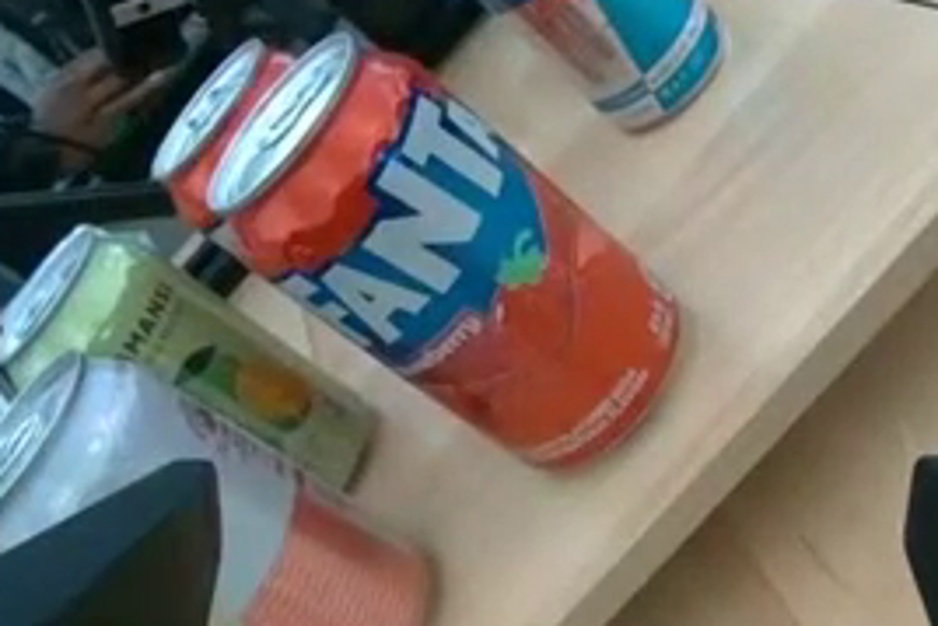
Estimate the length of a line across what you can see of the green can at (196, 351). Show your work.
Actual size: about 12.9 cm
Edge pixels: (15, 294), (368, 407)
Size in the image = sqrt((368 - 15)^2 + (407 - 294)^2) = 371 px
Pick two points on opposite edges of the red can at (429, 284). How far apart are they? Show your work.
Actual size: about 6.0 cm
Edge pixels: (371, 352), (529, 169)
Size in the image = sqrt((529 - 371)^2 + (352 - 169)^2) = 242 px
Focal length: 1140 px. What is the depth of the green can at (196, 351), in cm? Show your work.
Depth = focal length * actual size / size in the image = 1140 * 12.9 / 371 = 39.6 cm
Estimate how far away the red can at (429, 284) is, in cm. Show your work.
Depth = focal length * actual size / size in the image = 1140 * 6.0 / 242 = 28.3 cm
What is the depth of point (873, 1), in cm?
34.4
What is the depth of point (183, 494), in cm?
9.7
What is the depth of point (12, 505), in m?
0.27
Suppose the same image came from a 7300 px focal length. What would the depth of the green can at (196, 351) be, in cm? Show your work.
Depth = focal length * actual size / size in the image = 7300 * 12.9 / 371 = 253.8 cm
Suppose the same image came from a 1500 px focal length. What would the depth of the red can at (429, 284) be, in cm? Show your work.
Depth = focal length * actual size / size in the image = 1500 * 6.0 / 242 = 37.2 cm
